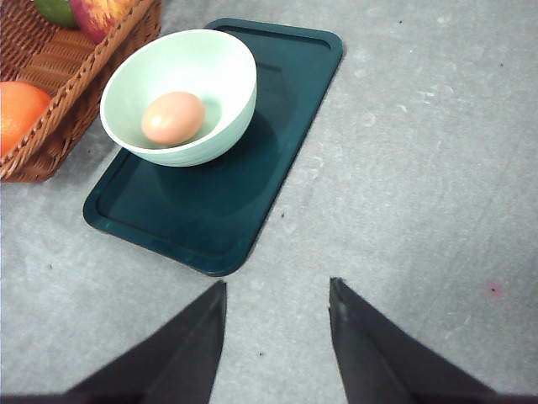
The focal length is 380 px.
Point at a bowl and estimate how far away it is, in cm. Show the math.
Pixel: (206, 63)
Endpoints: (102, 98), (255, 98)
Span in the image = 255 - 102 = 153 px
Physical span: about 12.5 cm
Depth = focal length * physical span / span in the image = 380 * 12.5 / 153 = 31.0 cm
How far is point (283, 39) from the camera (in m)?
0.401
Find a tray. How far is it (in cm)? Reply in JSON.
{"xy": [198, 215], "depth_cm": 32.1}
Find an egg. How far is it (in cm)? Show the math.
Pixel: (172, 118)
Endpoints: (142, 119), (203, 119)
Span in the image = 203 - 142 = 61 px
Physical span: about 5.1 cm
Depth = focal length * physical span / span in the image = 380 * 5.1 / 61 = 31.8 cm
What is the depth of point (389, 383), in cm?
7.3
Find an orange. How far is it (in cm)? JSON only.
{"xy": [23, 101], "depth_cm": 34.2}
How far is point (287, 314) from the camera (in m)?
0.275
